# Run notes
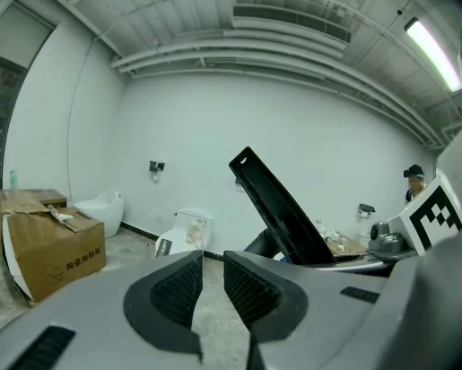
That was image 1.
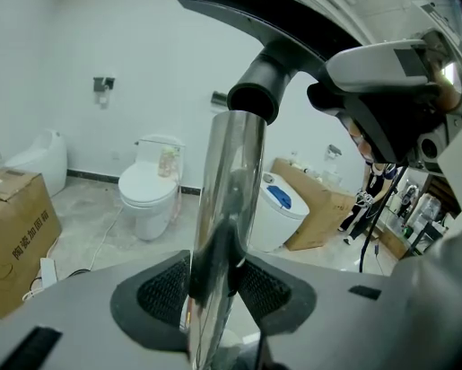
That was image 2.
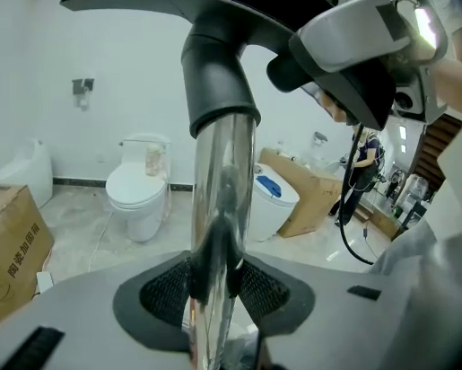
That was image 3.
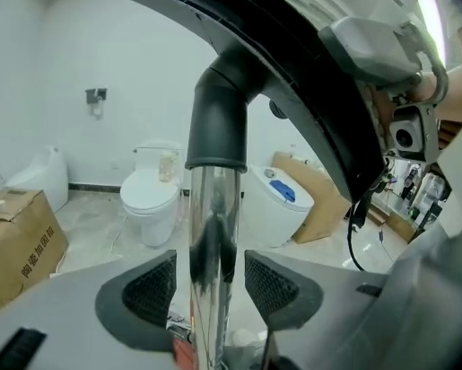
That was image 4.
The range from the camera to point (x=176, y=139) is 1.2 meters.
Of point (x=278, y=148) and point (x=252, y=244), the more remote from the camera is point (x=278, y=148).
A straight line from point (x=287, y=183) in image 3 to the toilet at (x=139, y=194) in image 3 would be 1.1 meters long.
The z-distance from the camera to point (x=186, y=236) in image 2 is 1.0 meters.
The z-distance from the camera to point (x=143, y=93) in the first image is 1.6 meters.
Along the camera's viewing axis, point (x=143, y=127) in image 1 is 1.6 meters out.
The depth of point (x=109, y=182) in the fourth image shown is 1.1 meters.
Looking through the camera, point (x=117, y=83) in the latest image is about 0.8 meters away.
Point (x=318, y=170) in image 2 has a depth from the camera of 1.9 meters.
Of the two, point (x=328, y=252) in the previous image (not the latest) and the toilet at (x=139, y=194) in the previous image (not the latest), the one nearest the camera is the toilet at (x=139, y=194) in the previous image (not the latest).
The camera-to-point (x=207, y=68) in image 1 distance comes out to 1.5 meters.
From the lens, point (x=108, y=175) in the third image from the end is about 1.1 meters away.
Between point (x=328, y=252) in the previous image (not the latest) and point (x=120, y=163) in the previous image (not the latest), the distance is 2.3 meters.
